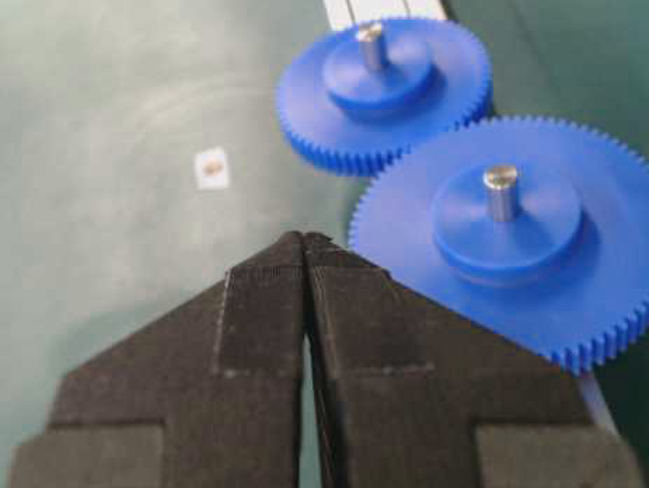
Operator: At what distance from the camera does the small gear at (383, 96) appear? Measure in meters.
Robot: 0.401 m
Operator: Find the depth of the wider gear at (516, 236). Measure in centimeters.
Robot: 33.1 cm
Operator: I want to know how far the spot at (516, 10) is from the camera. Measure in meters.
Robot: 0.511 m
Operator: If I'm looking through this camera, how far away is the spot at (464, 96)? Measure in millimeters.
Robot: 405 mm
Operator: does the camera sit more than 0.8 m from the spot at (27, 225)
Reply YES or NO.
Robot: NO
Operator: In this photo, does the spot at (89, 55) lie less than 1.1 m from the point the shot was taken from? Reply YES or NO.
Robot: YES
